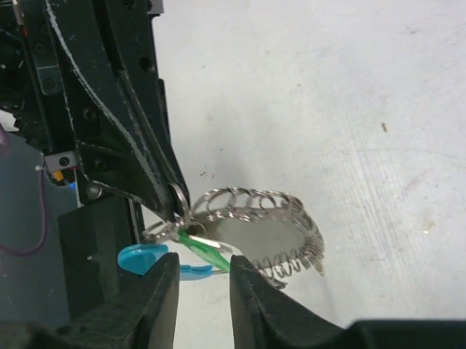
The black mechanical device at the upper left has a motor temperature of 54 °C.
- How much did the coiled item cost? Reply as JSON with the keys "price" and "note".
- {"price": null, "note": "The price can't be told from the photo."}
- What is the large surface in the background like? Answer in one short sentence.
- It is a flat, whitish surface with scuffs and small marks.
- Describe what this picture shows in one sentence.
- A black mechanical device is next to a loop of coiled metal and some blue and green pieces above a scuffed white surface, with dark gripper fingertips at the bottom edge.
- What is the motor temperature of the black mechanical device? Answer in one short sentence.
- Its motor temperature is 54 °C.
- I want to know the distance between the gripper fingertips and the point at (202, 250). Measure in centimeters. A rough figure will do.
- Roughly 3 centimeters.
